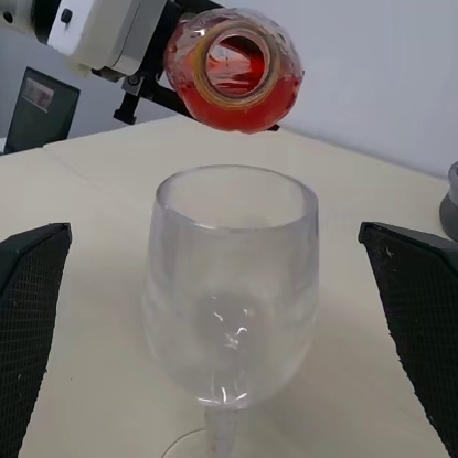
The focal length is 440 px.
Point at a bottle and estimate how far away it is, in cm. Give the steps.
Position in the image: (234, 70)
Endpoints: (179, 95), (293, 45)
Span in pixels = √((293 − 179)² + (95 − 45)²) = 124 px
Real span ≈ 4.9 cm
Distance from the camera = focal length × real span ÷ span in pixels = 440 × 4.9 ÷ 124 = 17.4 cm
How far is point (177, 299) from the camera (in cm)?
15.2
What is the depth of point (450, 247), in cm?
7.8
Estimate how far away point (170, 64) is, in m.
0.191
